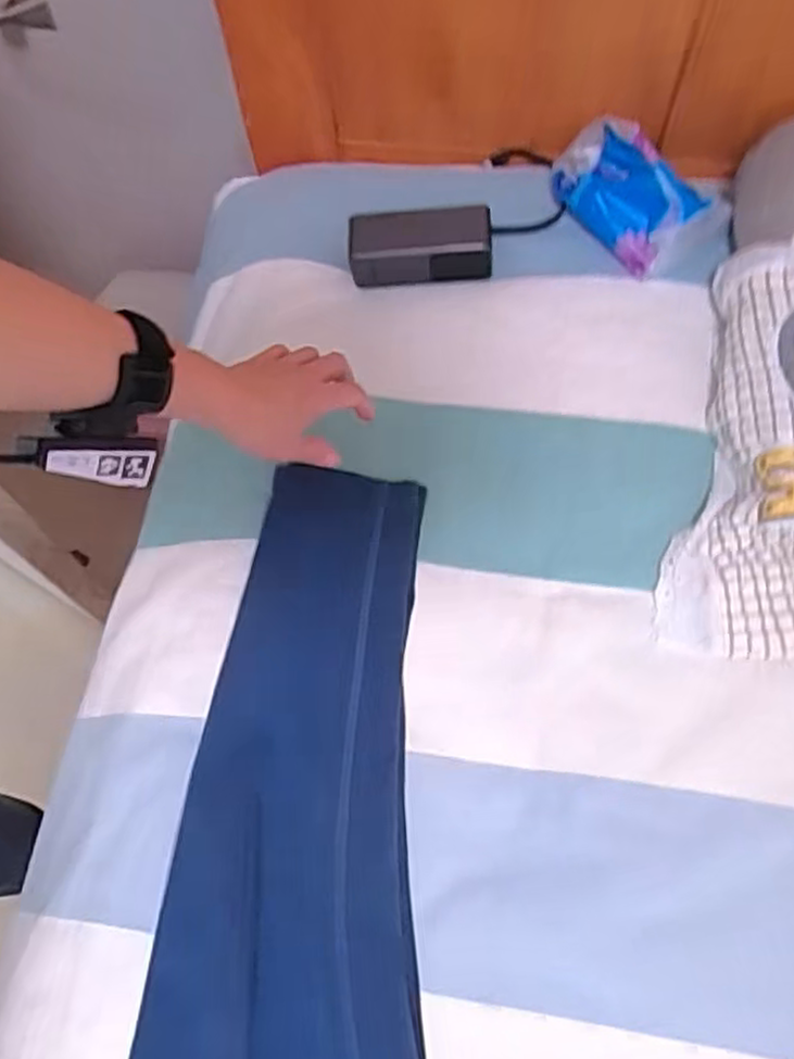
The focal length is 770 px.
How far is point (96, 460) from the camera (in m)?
0.432
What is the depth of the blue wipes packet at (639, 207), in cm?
68.8
